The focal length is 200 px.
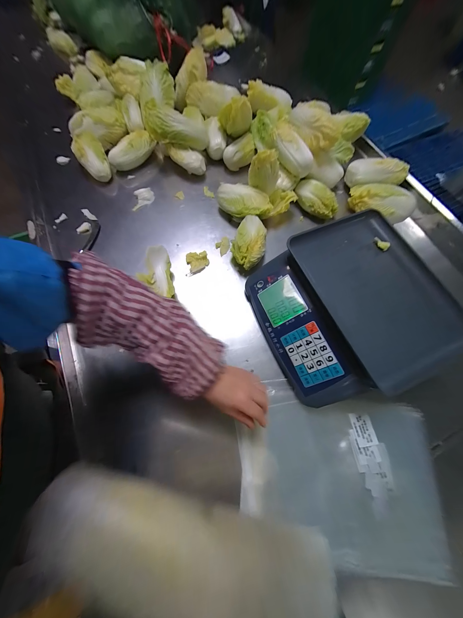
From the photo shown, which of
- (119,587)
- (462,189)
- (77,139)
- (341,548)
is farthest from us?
(462,189)

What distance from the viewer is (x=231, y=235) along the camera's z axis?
0.59 m

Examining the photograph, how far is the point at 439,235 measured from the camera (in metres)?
0.63

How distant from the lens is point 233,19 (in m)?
1.13

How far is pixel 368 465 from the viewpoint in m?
0.39

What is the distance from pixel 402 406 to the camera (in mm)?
430

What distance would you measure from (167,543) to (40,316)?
26.5 cm

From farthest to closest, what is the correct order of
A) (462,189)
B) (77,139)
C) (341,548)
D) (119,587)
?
(462,189), (77,139), (341,548), (119,587)

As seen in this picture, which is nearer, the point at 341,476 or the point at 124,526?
the point at 124,526

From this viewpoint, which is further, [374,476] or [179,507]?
[374,476]

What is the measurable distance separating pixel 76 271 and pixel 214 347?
19.8cm

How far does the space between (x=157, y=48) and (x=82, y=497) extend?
45.38 inches

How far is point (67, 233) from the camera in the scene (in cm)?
60.5

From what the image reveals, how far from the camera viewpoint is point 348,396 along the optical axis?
385 millimetres

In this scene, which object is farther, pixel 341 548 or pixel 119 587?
pixel 341 548

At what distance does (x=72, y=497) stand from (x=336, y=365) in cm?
41.5

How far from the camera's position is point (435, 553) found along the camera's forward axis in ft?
1.14

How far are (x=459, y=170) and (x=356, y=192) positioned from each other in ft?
6.71

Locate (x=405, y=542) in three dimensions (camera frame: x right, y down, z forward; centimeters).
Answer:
(30.5, 40.7, 35.0)

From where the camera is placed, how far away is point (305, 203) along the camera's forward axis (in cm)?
60.0

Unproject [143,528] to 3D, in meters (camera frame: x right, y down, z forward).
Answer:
(-0.094, 0.234, 0.214)

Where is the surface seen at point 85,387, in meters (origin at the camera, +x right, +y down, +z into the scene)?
(-0.319, 0.172, 0.439)

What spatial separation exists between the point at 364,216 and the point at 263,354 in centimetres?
38.7
